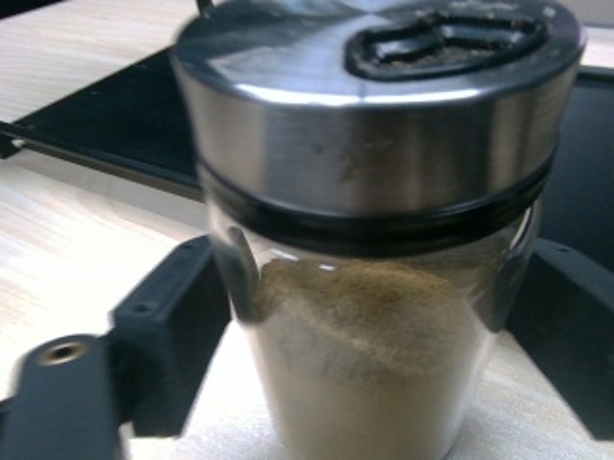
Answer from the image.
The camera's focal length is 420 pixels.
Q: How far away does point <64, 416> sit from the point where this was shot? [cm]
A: 5.5 centimetres.
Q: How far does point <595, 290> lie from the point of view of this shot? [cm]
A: 7.3 centimetres.
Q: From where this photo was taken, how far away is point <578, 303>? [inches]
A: 3.0 inches.
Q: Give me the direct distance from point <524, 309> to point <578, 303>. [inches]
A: 0.6 inches.
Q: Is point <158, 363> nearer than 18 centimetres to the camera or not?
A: Yes.
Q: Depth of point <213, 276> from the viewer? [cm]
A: 9.1 centimetres.
